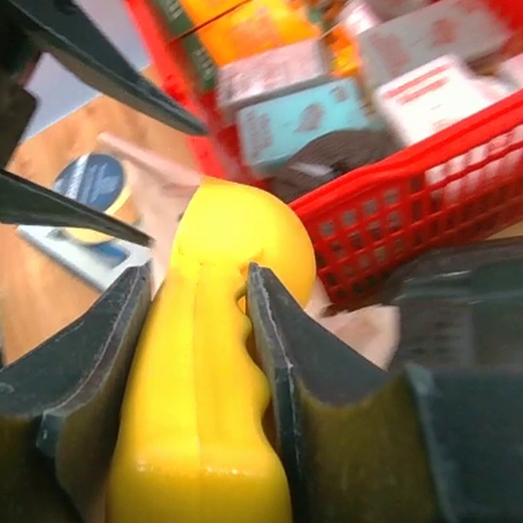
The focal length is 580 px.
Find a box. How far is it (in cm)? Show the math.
Location: (305, 114)
Endpoints: (243, 148), (359, 96)
Size in the image = √((359 − 243)² + (148 − 96)²) = 127 px
Real size ≈ 11.6 cm
Distance = focal length × real size / size in the image = 580 × 11.6 / 127 = 53.0 cm
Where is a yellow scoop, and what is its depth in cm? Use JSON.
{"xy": [197, 479], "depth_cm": 7.1}
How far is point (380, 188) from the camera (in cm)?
33.6
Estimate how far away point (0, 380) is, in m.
0.08
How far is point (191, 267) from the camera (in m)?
0.15
